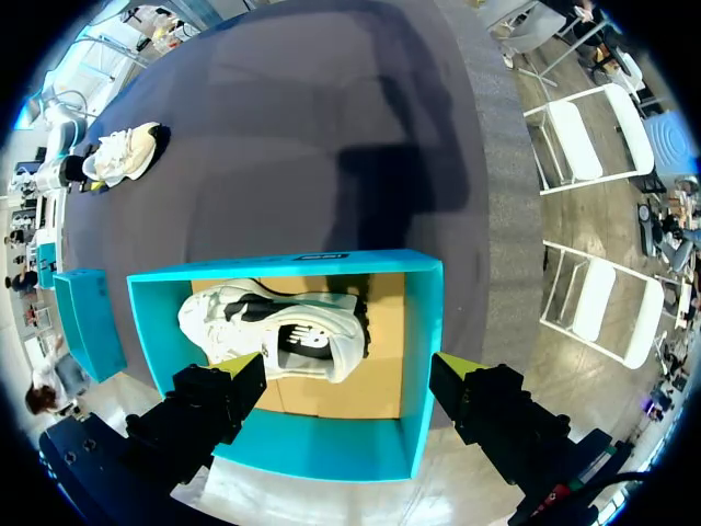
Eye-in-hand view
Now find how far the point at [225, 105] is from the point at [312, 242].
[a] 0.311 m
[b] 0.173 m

a

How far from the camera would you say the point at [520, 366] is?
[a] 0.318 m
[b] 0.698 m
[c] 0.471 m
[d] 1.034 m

a

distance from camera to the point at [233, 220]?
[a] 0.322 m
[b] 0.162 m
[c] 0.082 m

a

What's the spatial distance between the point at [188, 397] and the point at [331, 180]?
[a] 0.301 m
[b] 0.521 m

a

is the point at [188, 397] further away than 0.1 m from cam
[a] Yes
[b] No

b

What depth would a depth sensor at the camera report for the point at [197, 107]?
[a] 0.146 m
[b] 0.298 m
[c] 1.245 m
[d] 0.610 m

b

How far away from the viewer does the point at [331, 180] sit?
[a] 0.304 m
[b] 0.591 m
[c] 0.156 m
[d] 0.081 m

a

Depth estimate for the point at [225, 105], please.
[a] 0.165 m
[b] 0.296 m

b

